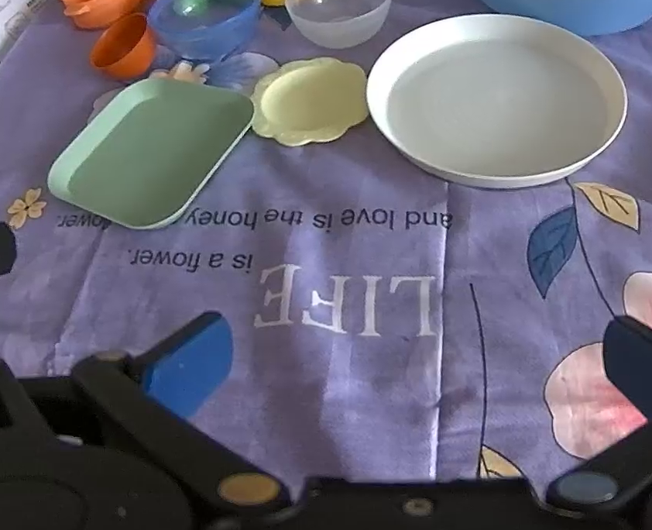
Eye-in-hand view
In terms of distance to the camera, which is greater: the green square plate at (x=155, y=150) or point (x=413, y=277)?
the green square plate at (x=155, y=150)
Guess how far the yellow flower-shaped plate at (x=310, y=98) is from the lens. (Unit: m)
approximately 0.436m
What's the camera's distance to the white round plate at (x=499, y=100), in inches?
approximately 15.8in
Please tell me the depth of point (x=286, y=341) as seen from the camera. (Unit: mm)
approximately 317mm
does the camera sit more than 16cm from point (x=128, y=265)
yep
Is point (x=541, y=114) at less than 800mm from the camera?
yep
